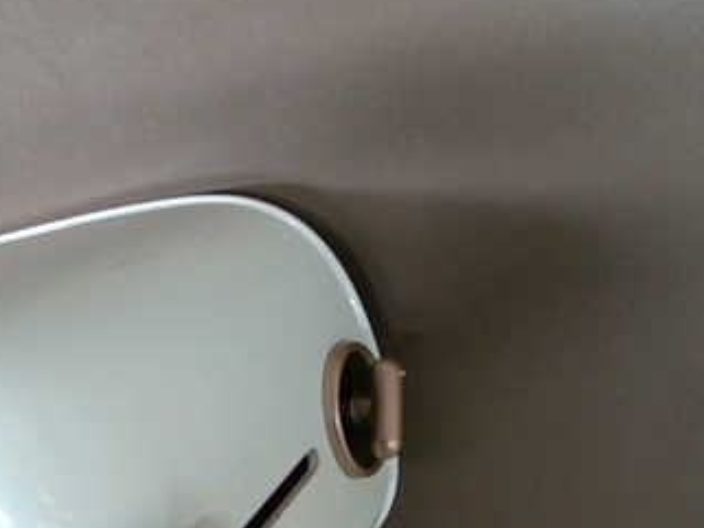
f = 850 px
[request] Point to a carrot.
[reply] No carrot in view, so I can't say.
